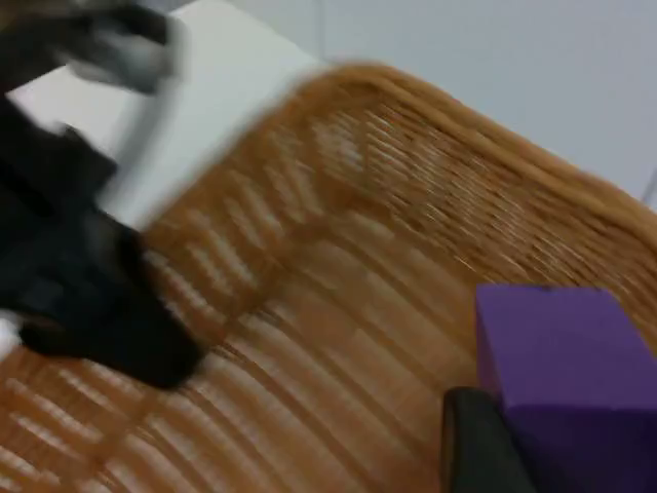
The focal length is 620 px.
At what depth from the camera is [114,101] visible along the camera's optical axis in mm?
713

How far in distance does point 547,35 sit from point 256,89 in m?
0.358

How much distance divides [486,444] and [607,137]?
0.458 metres

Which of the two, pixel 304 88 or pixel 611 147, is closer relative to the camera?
pixel 304 88

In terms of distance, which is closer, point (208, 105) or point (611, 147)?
point (611, 147)

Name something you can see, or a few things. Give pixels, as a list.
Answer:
- purple triangular block [565, 358]
- basket [308, 308]

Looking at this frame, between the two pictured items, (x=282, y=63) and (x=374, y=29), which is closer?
(x=374, y=29)

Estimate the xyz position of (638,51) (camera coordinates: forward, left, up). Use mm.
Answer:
(427, -210, 144)

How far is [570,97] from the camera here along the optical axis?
491 millimetres

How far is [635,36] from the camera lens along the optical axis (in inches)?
16.59

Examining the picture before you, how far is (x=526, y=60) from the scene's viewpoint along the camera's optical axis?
1.638ft

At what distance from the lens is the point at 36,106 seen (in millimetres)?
705

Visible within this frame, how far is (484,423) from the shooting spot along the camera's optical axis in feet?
0.323

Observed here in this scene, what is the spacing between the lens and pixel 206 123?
69.1 cm

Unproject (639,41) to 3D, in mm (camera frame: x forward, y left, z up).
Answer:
(422, -209, 149)

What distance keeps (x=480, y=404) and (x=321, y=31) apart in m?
0.621

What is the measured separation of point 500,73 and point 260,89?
0.997 ft

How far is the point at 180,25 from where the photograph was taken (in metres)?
0.808
